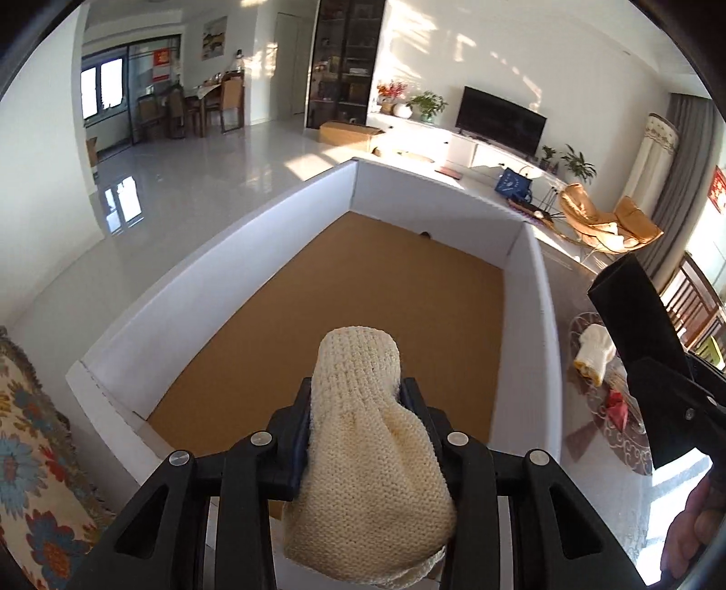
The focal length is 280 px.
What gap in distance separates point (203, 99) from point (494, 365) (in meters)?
4.35

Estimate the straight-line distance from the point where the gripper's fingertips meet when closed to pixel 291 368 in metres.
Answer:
0.15

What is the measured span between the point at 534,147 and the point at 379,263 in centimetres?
280.8

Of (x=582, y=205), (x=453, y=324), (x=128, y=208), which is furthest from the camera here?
(x=128, y=208)

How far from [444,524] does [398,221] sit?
48.0cm

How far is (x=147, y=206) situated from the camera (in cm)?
176.8

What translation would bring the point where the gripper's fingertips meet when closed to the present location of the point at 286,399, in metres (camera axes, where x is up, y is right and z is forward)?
(-0.042, -0.065, 0.117)

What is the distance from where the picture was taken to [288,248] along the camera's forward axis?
37.1 cm

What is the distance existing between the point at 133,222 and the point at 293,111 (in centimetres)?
299.2

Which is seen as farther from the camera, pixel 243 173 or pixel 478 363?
pixel 243 173

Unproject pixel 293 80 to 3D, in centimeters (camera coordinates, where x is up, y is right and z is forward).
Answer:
(343.0, -91.5, 293.2)

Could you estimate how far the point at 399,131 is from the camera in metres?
2.44

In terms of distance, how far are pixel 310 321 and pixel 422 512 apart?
0.895ft

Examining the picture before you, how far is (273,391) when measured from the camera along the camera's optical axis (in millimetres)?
251

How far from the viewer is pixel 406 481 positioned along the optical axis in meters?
0.07

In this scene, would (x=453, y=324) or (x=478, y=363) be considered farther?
(x=453, y=324)

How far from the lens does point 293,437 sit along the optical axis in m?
0.08

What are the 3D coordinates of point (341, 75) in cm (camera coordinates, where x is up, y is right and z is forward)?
(268.7, -17.1, 227.1)

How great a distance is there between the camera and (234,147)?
2.70m

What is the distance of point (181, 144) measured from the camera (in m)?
2.83

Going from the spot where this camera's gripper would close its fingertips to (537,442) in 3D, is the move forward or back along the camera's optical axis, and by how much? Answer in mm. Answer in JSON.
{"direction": "forward", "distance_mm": 24}

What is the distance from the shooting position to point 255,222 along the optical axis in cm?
29.0

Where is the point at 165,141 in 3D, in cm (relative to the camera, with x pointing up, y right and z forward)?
(273.1, -297.9, 296.9)

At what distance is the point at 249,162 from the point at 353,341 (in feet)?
9.83

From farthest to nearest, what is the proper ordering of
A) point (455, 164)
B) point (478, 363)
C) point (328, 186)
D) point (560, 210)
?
point (455, 164), point (560, 210), point (328, 186), point (478, 363)

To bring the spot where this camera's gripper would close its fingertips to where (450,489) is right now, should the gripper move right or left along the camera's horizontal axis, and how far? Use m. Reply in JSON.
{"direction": "right", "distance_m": 0.026}

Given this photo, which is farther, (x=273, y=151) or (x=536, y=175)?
(x=273, y=151)
